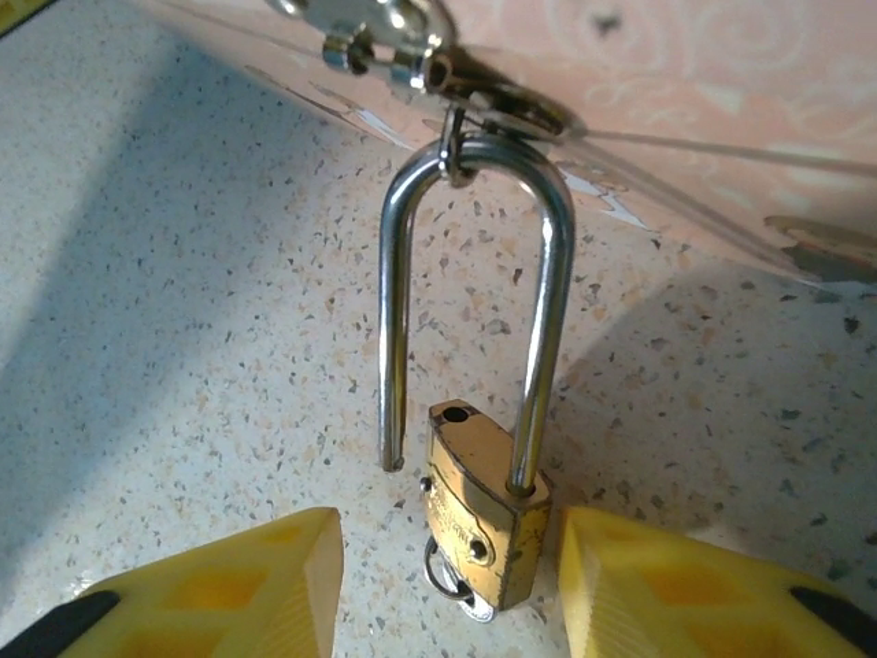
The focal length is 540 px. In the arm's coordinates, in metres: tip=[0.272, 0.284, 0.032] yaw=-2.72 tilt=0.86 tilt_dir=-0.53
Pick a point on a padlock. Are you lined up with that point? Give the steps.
Padlock: at (483, 506)
Where the gripper would land, going straight down: (460, 530)
Error right in the image ≈ 0.007 m
Error up in the image ≈ 0.005 m
Image right, in the arm's axes = (cos(yaw), sin(yaw)) = (cos(-2.72), sin(-2.72)) = (-0.912, -0.409)
Image up, in the arm's axes = (-sin(yaw), cos(yaw)) = (0.409, -0.912)
Move = error right × image right + error up × image up = 0.007 × (-0.912, -0.409) + 0.005 × (0.409, -0.912) = (-0.004, -0.007) m
Target = tip + move = (0.272, 0.284) + (-0.004, -0.007) = (0.268, 0.277) m
Length of the move = √((-0.004)² + (-0.007)²) = 0.008 m
Lined up (within 0.02 m)? 0.008 < 0.02, so yes
